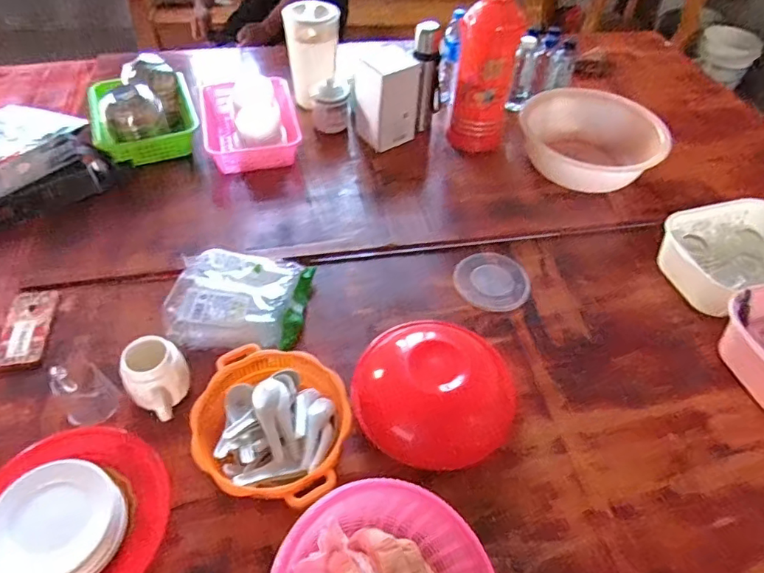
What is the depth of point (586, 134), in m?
1.167
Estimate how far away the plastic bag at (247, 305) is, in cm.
93.4
